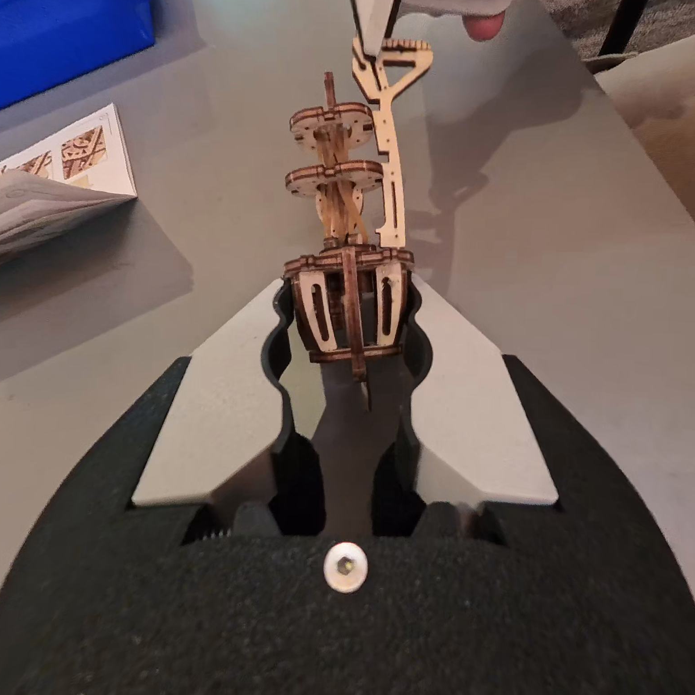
- The spot at (611, 48) — depth? Measure in centimetres. A rough figure will do. Say it as you would aloud.
- Forty-four centimetres
- The spot at (108, 373) — depth? Measure in centimetres. A rough figure will do. Say it as you would aloud.
- Eighteen centimetres
- The spot at (311, 559) — depth? Measure in centimetres. A rough figure will do. Say it as you would aloud.
- Five centimetres
